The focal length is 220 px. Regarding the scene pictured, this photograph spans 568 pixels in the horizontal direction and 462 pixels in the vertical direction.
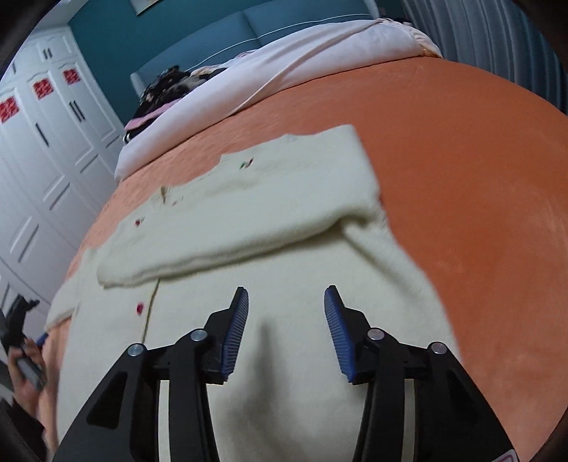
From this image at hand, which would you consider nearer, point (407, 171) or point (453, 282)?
point (453, 282)

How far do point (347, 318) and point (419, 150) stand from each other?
8.35 inches

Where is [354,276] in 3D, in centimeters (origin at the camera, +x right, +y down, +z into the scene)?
(4.2, 2.3, 12.6)

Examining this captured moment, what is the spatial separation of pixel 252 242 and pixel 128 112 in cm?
218.1

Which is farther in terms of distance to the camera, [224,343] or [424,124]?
[424,124]

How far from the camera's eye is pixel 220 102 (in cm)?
62.9

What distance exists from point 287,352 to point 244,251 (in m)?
0.084

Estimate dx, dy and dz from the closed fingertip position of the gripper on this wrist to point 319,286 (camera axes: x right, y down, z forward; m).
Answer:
(0.020, -0.007, 0.003)

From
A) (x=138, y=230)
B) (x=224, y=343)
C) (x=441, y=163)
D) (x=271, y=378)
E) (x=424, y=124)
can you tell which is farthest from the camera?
(x=138, y=230)

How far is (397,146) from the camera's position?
0.702 feet

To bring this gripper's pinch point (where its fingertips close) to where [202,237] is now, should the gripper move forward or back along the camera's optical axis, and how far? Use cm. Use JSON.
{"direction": "forward", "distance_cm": 6.6}

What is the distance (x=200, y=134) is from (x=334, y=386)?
780 mm

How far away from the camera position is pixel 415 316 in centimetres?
9.6

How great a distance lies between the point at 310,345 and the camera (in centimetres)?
11.0

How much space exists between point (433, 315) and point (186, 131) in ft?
2.744

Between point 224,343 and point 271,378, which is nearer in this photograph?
point 224,343

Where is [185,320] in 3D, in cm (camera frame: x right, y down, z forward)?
(-7.8, 6.4, 15.2)

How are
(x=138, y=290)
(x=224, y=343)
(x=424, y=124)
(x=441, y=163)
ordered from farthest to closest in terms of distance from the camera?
(x=424, y=124)
(x=138, y=290)
(x=441, y=163)
(x=224, y=343)

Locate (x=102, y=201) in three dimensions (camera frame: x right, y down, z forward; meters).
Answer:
(-1.332, -0.273, 1.178)

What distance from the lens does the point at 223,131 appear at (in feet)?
1.766

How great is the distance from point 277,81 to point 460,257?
775 millimetres

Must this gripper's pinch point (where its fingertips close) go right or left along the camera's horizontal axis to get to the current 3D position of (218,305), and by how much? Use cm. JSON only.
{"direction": "left", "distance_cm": 5.0}

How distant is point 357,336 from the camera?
0.073 m

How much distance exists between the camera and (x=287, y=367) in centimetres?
10.6

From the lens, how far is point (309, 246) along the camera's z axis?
0.507 feet

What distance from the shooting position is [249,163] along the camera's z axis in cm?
26.8

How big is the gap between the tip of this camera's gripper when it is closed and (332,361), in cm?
4.6
